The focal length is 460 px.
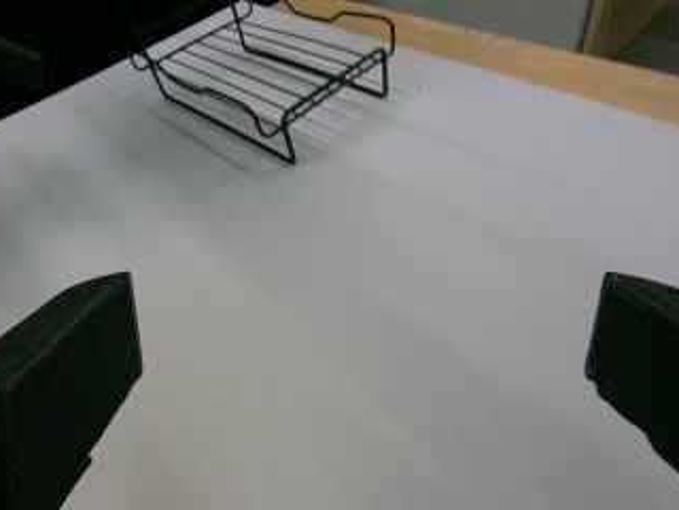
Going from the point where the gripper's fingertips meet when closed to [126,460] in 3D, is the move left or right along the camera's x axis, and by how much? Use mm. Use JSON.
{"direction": "left", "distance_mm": 105}

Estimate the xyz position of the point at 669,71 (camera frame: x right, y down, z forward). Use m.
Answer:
(0.975, -0.544, 1.399)

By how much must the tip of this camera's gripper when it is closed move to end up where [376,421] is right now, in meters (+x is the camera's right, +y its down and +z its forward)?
(0.013, 0.070, 0.100)

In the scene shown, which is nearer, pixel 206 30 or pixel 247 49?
pixel 247 49

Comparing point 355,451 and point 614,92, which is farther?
point 614,92

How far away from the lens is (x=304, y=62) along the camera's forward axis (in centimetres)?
45.6

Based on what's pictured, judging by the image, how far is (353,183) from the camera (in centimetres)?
32.5

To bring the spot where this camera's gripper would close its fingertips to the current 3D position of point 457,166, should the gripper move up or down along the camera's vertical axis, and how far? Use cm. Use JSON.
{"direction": "up", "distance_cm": 6.7}

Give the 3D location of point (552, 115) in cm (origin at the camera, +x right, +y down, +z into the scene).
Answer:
(15.7, -10.2, 34.5)

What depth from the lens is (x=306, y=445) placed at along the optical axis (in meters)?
0.209

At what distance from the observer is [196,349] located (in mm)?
250

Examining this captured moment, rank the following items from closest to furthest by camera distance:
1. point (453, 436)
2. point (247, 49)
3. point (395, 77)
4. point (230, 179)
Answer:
point (453, 436) < point (230, 179) < point (395, 77) < point (247, 49)

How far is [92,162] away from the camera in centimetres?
39.2

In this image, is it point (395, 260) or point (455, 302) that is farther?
point (395, 260)

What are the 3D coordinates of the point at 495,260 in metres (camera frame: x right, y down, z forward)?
(0.088, 0.003, 0.265)

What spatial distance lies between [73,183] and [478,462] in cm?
36.4

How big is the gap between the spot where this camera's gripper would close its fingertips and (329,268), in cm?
16.4

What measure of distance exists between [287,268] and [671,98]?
32.4 cm

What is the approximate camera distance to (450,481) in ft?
0.631

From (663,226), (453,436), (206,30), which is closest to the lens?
(453,436)

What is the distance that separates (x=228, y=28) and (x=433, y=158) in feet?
1.154

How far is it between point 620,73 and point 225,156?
337 millimetres

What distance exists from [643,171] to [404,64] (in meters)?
0.221

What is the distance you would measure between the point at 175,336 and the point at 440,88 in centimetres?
29.0

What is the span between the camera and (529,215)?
28.4 cm

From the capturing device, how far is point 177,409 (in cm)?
22.8

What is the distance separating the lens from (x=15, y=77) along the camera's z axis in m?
0.304
